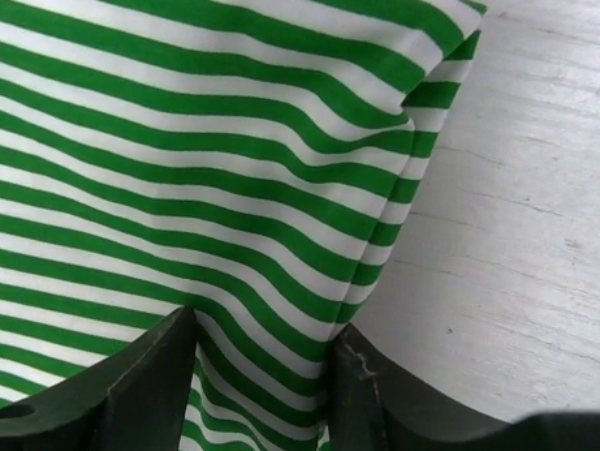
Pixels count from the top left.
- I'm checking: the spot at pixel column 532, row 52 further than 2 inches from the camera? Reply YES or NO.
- YES
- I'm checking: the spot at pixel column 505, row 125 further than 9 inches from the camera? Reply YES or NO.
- NO
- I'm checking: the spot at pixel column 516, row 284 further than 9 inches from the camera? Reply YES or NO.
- NO
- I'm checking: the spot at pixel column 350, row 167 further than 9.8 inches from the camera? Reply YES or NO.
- NO
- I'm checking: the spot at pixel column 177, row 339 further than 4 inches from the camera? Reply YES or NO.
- YES
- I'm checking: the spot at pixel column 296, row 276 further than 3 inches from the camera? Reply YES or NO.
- YES
